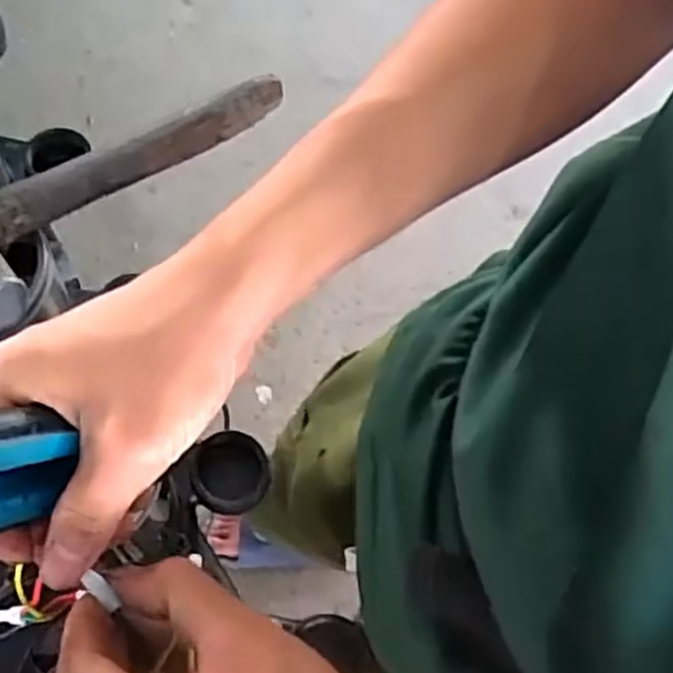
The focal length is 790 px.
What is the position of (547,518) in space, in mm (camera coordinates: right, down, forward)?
(80, 73, 326)

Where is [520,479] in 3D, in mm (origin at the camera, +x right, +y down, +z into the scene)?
(72, 60, 340)

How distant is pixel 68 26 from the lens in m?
1.866

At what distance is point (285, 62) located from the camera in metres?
1.933

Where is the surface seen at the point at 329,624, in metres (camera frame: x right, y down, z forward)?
(-0.007, 0.187, 0.504)

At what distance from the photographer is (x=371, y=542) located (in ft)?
1.467

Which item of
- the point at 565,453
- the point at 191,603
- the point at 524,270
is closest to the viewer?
the point at 191,603

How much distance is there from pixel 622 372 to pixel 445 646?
0.175 meters

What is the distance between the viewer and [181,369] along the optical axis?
0.826 feet

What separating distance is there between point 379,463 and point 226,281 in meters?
0.212

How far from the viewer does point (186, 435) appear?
25.5 centimetres

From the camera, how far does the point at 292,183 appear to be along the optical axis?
284mm

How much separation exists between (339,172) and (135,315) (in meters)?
0.092

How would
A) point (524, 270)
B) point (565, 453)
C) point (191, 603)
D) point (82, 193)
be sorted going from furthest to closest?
point (82, 193), point (524, 270), point (565, 453), point (191, 603)

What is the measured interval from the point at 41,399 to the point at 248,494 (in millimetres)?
293

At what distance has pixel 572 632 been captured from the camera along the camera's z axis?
315 millimetres

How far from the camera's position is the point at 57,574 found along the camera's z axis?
257 millimetres

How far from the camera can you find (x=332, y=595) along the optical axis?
1.315m

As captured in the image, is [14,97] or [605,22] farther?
[14,97]

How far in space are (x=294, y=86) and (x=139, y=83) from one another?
1.161 ft

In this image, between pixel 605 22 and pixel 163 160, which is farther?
pixel 163 160

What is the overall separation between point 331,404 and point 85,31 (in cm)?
162.0
